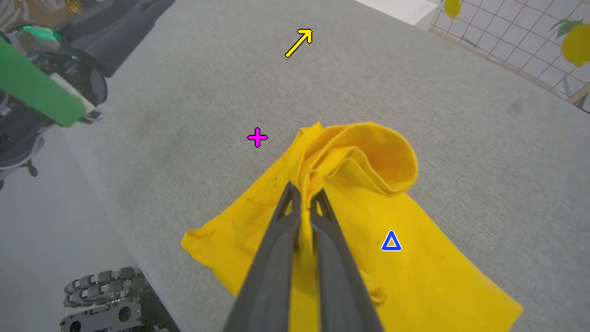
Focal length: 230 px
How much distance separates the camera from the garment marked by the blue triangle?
Approximately 181 mm

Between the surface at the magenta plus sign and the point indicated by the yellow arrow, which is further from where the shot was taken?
The point indicated by the yellow arrow

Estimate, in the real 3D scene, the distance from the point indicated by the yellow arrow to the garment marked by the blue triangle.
Approximately 295 mm

